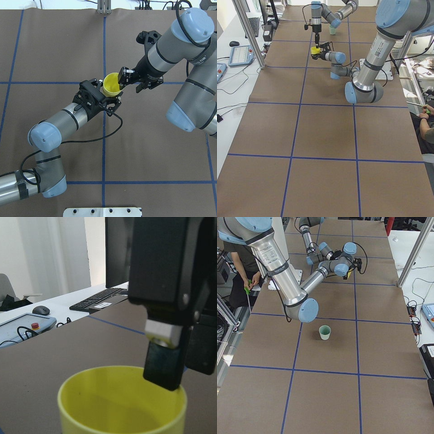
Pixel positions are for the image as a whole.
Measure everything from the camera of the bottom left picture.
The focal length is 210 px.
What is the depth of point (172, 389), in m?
0.13
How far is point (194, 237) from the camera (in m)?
0.10
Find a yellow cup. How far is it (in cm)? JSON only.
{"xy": [94, 407], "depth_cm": 14.7}
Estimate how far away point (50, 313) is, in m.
1.10
